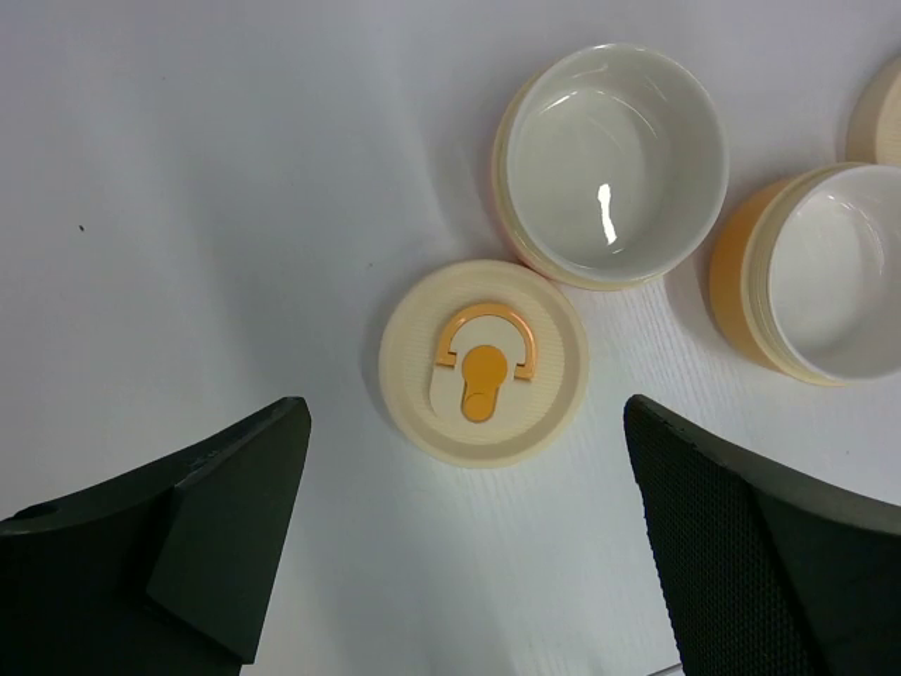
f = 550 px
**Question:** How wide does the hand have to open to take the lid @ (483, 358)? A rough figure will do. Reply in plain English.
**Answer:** A grasp on the lid @ (483, 358) requires a jaw opening of about 4 inches.

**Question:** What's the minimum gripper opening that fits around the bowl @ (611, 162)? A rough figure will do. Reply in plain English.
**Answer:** In reality, the bowl @ (611, 162) is 4 inches wide.

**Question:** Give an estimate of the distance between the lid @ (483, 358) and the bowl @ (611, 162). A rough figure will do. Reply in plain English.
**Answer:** The lid @ (483, 358) and the bowl @ (611, 162) are 5 inches apart.

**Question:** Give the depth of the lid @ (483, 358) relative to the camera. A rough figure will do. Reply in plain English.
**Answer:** The distance between the lens and the lid @ (483, 358) is 12 inches.

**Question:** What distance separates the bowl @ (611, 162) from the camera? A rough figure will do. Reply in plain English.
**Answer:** Relative to the camera, the bowl @ (611, 162) sits at a depth of 12 inches.

